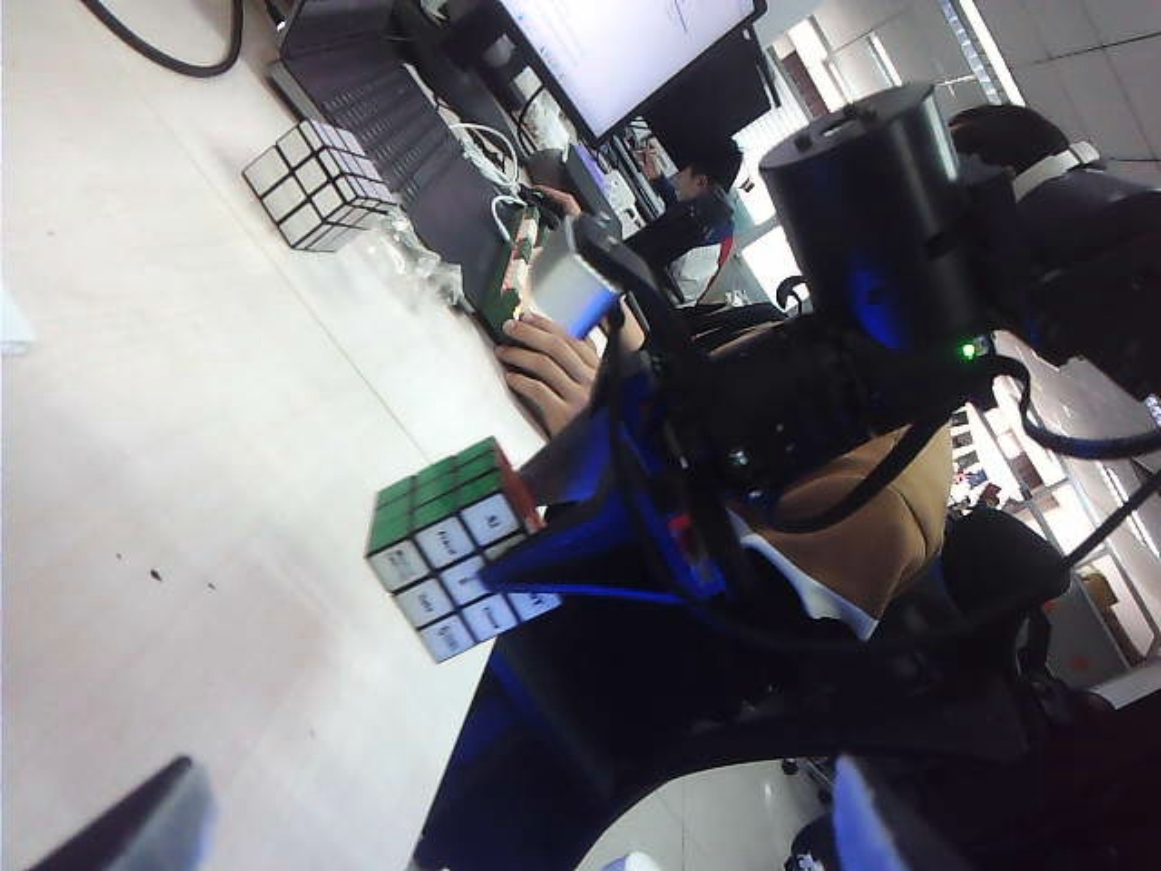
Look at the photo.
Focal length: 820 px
Question: Relative to the cube at (316, 182), is steering to the left a move toward or away from it?
Answer: Toward

Question: Suppose the planner mirrors the frame horizontally. Which side, left or right, holds the cube at (316, 182)?
Answer: Right

